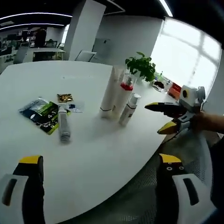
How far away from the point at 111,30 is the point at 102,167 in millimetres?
3902

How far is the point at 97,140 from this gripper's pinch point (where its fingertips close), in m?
0.152

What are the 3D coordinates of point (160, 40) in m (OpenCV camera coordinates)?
(1.359, -1.873, 1.878)

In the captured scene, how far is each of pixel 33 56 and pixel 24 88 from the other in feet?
6.679

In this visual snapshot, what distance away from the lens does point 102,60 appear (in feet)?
10.796

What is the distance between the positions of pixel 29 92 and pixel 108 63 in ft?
10.723

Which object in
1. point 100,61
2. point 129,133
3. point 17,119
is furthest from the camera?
point 100,61

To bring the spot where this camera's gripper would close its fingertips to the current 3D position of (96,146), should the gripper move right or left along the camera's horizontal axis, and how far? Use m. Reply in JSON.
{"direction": "left", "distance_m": 0.023}

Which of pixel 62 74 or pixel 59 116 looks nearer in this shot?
pixel 59 116

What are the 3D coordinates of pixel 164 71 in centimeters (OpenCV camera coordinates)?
(137.8, -101.9, 210.3)

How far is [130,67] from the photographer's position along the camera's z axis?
3.415ft

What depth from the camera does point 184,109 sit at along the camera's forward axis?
0.857 ft

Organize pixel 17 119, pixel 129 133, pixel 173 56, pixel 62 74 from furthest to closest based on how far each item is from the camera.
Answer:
pixel 173 56, pixel 62 74, pixel 129 133, pixel 17 119

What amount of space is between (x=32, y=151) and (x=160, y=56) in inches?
111.71

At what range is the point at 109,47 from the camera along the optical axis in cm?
292.1

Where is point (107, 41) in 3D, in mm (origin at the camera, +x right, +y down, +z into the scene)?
(-99, -2524, 2906)

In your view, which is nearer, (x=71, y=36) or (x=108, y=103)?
(x=108, y=103)

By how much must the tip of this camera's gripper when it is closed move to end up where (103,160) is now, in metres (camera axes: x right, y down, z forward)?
(-0.002, 0.071, 0.103)

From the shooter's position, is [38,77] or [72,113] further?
[38,77]

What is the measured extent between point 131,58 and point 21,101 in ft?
3.943

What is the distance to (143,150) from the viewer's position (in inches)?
11.65

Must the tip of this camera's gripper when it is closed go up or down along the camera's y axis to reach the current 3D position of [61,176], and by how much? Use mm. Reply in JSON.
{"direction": "down", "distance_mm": 87}

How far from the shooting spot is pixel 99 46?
3.176m

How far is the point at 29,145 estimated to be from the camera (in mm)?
170

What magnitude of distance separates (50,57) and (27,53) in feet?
5.547

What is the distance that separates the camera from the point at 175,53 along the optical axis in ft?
5.781

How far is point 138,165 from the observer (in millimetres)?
243
